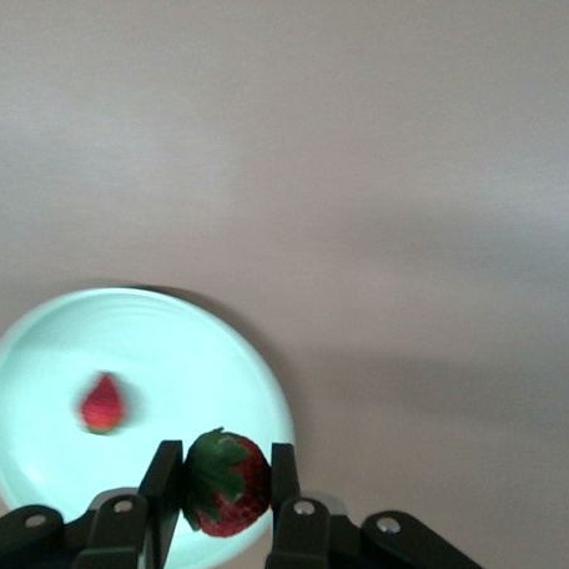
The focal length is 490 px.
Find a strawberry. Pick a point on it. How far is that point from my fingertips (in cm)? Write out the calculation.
Where the fingertips would meet: at (225, 487), depth ≈ 16.4 cm
Strawberry: at (228, 484), depth ≈ 14.1 cm
Ahead = object depth − fingertip depth = 14.1 − 16.4 = -2.3 cm
Right of the fingertips ≈ 0.2 cm
Down from the fingertips ≈ -1.0 cm
Total distance = √(ahead² + right² + down²) = √((-2.3)² + 0.2² + (-1.0)²) = 2.5 cm
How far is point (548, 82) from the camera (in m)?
0.26
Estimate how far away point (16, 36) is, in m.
0.28
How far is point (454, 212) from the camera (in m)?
0.28
